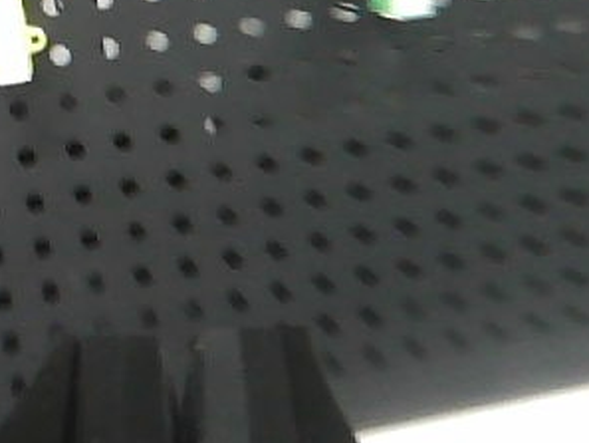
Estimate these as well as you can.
| viewer distance to the spot at (x=334, y=30) | 328 millimetres |
| the spot at (x=508, y=396) compared to the spot at (x=266, y=104), nearer | the spot at (x=266, y=104) |
| depth reading for the black board at pixel (x=163, y=183) | 327 millimetres |
| the spot at (x=268, y=364) compared to the spot at (x=217, y=72), nearer | the spot at (x=268, y=364) |
| the spot at (x=110, y=310) depth (from camera) | 336 millimetres |
| distance camera to the spot at (x=74, y=259) | 326 millimetres |
